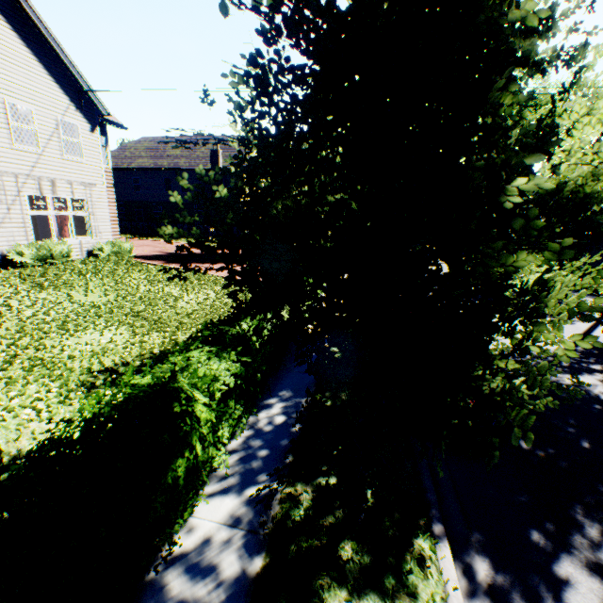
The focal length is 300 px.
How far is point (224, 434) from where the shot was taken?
15.2ft

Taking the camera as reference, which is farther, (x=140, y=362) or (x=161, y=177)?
(x=161, y=177)

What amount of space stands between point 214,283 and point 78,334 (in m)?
7.05

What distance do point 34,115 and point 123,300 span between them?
8.62 m

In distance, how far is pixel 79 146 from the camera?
14.0 m

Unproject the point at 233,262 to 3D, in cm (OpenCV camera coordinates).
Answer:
(-71, -41, 314)

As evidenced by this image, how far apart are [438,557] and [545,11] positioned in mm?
4885

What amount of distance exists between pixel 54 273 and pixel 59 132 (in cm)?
671

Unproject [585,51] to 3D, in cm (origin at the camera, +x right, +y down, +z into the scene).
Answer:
(214, -188, 227)

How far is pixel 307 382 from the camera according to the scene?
7.06 meters

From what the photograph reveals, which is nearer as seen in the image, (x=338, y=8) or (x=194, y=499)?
(x=338, y=8)

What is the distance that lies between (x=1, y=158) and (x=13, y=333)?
787 cm

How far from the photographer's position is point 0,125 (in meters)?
10.9

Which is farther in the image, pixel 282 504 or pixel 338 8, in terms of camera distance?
pixel 282 504

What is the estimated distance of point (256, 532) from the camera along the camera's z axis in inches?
144

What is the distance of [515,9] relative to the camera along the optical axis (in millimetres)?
1607

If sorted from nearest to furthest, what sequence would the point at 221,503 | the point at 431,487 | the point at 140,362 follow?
the point at 221,503, the point at 431,487, the point at 140,362

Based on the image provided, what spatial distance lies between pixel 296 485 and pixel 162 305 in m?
8.19

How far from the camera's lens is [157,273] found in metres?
14.8

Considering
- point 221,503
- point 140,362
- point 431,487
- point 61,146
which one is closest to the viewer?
point 221,503

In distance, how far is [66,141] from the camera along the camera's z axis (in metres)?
13.5

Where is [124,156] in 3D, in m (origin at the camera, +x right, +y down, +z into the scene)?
(-20.62, -16.88, 35.19)

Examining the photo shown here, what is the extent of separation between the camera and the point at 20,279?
398 inches
